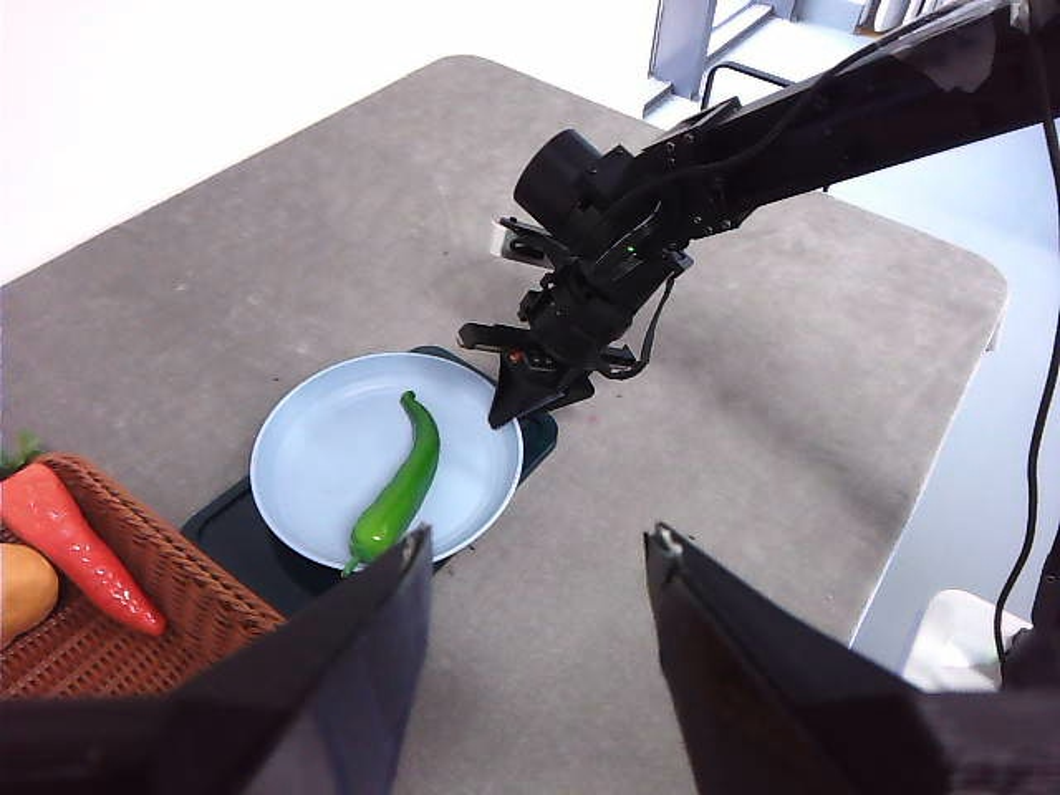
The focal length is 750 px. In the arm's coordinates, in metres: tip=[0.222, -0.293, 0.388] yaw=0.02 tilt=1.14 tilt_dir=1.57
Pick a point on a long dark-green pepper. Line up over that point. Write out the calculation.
Long dark-green pepper: at (398, 481)
Going straight down, the gripper lands: below the picture
Error right in the picture: about -0.095 m
Error up in the picture: about 0.279 m
Picture right, in the arm's axes = (cos(yaw), sin(yaw)) = (cos(0.02), sin(0.02)) = (1.000, 0.020)
Picture up, in the arm's axes = (-sin(yaw), cos(yaw)) = (-0.020, 1.000)
Move = error right * picture right + error up * picture up = -0.095 * (1.000, 0.020) + 0.279 * (-0.020, 1.000) = (-0.101, 0.277) m
New position = tip + move = (0.222, -0.293) + (-0.101, 0.277) = (0.121, -0.016) m
Length of the move = sqrt((-0.101)^2 + 0.277^2) = 0.295 m
Already lined up (within 0.02 m)? 0.295 >= 0.02, so no
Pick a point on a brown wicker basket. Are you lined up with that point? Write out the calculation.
Brown wicker basket: at (149, 655)
Going straight down, the gripper lands: below the picture
Error right in the picture: about -0.235 m
Error up in the picture: about 0.148 m
Picture right, in the arm's axes = (cos(yaw), sin(yaw)) = (cos(0.02), sin(0.02)) = (1.000, 0.020)
Picture up, in the arm's axes = (-sin(yaw), cos(yaw)) = (-0.020, 1.000)
Move = error right * picture right + error up * picture up = -0.235 * (1.000, 0.020) + 0.148 * (-0.020, 1.000) = (-0.238, 0.143) m
New position = tip + move = (0.222, -0.293) + (-0.238, 0.143) = (-0.016, -0.150) m
Length of the move = sqrt((-0.238)^2 + 0.143^2) = 0.278 m
Lined up (within 0.02 m)? 0.278 >= 0.02, so no
